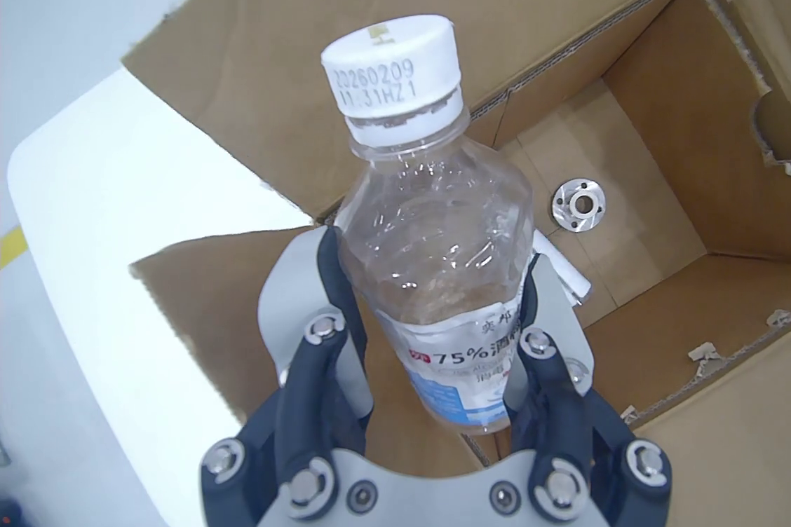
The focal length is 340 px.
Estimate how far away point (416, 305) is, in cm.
9.8
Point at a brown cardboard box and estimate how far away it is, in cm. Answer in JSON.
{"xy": [727, 102], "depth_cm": 23.3}
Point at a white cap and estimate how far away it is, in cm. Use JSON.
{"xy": [400, 66], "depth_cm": 7.5}
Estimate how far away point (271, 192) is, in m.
0.385
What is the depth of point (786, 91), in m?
0.193
